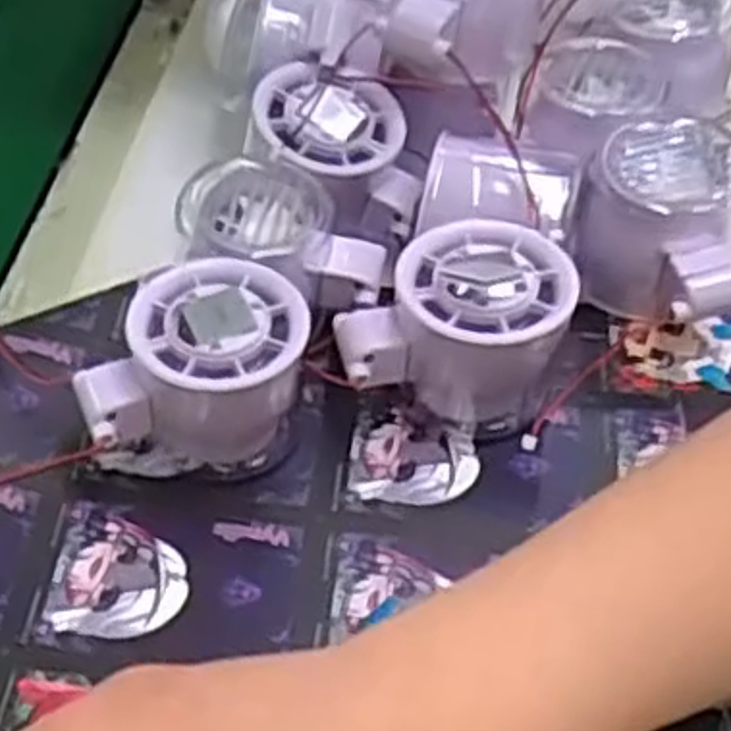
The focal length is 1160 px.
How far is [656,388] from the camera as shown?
17.59 inches

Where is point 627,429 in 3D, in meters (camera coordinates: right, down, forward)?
(0.092, 0.024, 0.430)

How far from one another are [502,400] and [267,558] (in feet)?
0.33

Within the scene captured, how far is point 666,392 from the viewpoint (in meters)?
0.44

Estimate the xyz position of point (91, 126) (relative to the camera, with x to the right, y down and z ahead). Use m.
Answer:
(-0.129, -0.111, 0.547)

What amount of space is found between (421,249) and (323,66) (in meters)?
0.10

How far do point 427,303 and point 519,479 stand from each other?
0.07 metres

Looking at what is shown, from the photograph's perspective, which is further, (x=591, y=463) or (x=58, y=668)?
(x=591, y=463)

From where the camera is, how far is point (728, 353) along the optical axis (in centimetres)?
45.8

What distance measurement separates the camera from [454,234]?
418 millimetres

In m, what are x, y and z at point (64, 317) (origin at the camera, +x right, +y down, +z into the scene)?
(-0.115, -0.018, 0.438)

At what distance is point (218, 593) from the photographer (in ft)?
1.22

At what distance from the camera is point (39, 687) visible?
342 mm

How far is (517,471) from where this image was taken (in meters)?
0.42

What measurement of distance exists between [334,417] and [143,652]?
119 millimetres

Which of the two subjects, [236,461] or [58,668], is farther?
[236,461]

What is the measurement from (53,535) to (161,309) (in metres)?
0.08

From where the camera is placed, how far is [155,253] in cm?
46.8

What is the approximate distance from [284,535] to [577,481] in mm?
104

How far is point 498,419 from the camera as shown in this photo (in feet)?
1.40
